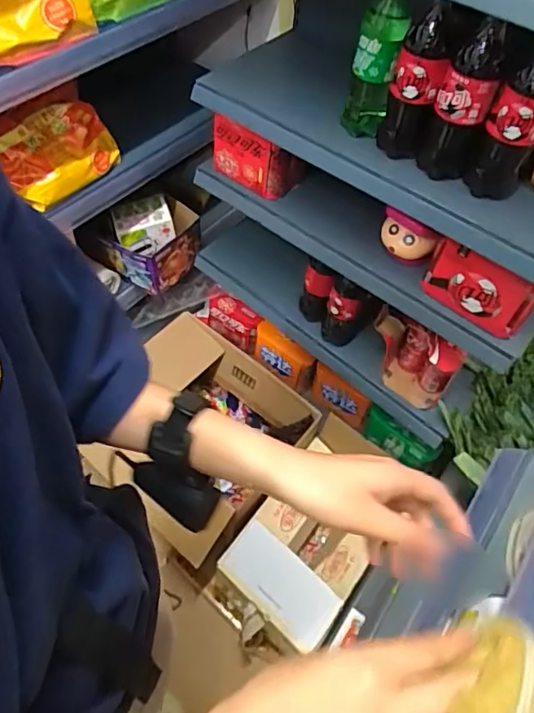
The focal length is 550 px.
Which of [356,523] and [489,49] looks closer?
[356,523]

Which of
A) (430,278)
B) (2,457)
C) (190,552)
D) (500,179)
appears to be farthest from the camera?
(190,552)

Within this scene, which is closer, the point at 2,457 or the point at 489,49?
the point at 2,457

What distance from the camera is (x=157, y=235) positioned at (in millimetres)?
1264

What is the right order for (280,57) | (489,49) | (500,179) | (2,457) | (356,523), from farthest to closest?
(280,57)
(500,179)
(489,49)
(356,523)
(2,457)

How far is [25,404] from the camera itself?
0.29 m

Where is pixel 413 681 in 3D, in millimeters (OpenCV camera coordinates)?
(78, 172, 330)

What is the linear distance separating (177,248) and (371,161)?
608 millimetres

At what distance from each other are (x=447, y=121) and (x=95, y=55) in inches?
21.83

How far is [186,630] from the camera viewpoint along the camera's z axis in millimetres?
1335

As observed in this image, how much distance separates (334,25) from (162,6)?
333mm

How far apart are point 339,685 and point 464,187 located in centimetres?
67.5

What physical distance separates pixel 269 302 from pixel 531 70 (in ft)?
2.40

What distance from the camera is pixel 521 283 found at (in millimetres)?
798

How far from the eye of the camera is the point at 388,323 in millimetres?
1094

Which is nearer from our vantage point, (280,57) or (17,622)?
(17,622)

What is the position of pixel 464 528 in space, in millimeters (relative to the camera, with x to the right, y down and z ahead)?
(137, 117, 413)

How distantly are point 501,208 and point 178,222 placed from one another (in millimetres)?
749

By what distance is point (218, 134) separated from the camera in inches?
38.78

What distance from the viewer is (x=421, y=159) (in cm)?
79.8

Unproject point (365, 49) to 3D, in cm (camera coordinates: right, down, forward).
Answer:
(13.8, -42.9, 71.9)

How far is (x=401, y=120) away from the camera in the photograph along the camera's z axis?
764 mm

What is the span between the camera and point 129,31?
0.85m
